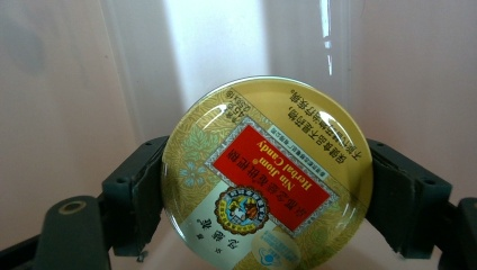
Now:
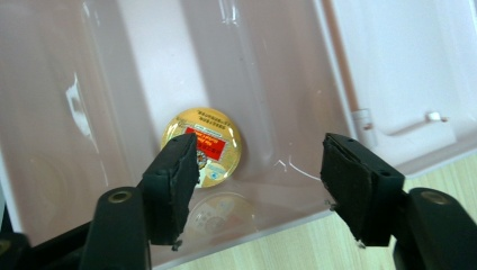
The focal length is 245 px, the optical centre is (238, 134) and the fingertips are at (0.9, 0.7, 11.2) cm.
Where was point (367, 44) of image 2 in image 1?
out of view
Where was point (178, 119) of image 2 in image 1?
[230, 97]
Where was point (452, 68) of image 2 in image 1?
out of view
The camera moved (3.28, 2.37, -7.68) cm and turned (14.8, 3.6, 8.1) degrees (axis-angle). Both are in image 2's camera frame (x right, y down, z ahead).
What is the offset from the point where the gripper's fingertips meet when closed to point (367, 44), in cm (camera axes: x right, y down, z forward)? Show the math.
In image 1: out of view, so can't triangulate
Depth by eye ≈ 16.0 cm
Right of the camera = (x - centre x) · depth / focal length = (367 - 238) · 16.0 / 245 = 8.4 cm
Down from the camera = (y - centre y) · depth / focal length = (44 - 134) · 16.0 / 245 = -5.9 cm
From the fingertips = (right, down, depth) - fingertips = (8.4, -5.9, 16.0) - (0.9, 0.7, 11.2) = (7.5, -6.6, 4.8) cm
Between the fingers? no
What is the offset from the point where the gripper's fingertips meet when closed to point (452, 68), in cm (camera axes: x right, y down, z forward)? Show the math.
In image 1: out of view, so can't triangulate
Depth by eye ≈ 18.3 cm
Right of the camera ≈ 16.2 cm
Down from the camera ≈ -5.0 cm
From the fingertips = (right, down, depth) - fingertips = (16.2, -5.0, 18.3) - (0.9, 0.7, 11.2) = (15.3, -5.7, 7.1) cm
Between the fingers? no
